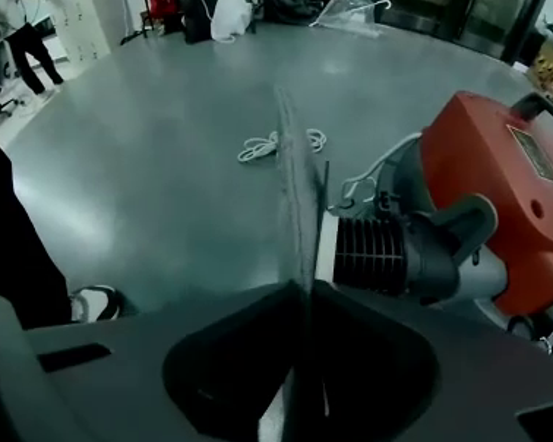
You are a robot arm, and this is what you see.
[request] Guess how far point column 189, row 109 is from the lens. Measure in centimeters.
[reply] Somewhere near 87.4 cm.
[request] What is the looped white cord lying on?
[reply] The floor
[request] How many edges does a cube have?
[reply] Twelve edges
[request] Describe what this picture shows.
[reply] A dark gripper is beside a red machine with a black ribbed part, on a smooth floor with a white cord, and someone's leg and shoe are at the left.
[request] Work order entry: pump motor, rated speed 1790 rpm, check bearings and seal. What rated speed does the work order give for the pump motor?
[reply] The rated speed is 1790 rpm.
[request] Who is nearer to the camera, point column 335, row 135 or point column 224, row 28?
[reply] That would be point column 335, row 135.
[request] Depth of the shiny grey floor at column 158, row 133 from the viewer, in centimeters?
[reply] It's 81.1 cm away.
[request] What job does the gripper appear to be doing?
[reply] It seems to be reaching toward or handling the black ribbed part of a red machine.
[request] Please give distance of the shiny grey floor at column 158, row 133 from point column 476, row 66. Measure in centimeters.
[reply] About 236.3 cm, straight-line.
